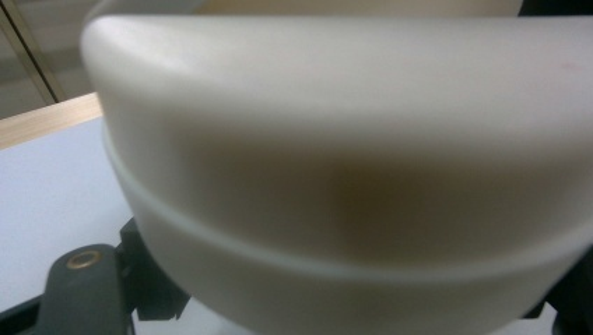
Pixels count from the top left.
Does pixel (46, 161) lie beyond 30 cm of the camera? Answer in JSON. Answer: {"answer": false}
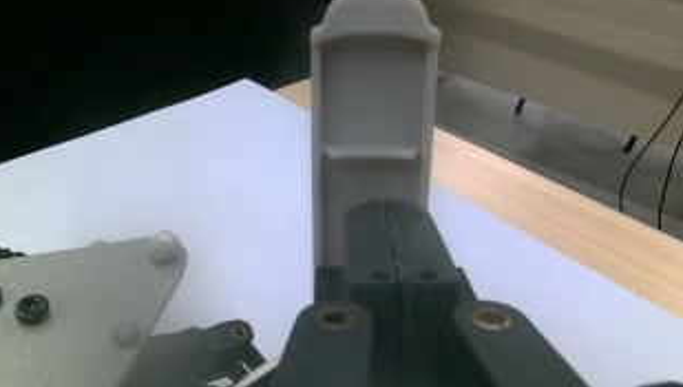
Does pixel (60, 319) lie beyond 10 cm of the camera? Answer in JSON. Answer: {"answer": false}
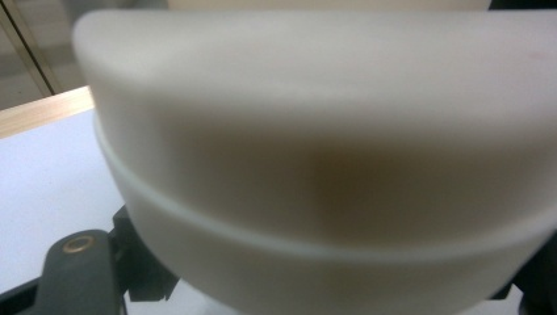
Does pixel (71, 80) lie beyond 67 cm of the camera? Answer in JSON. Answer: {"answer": true}
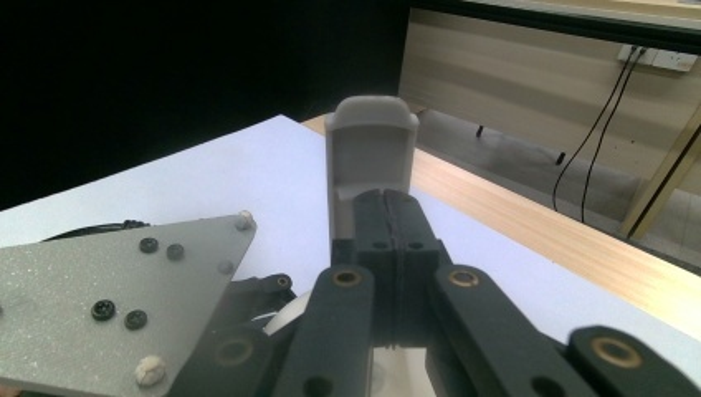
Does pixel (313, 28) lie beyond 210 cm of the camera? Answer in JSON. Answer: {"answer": false}
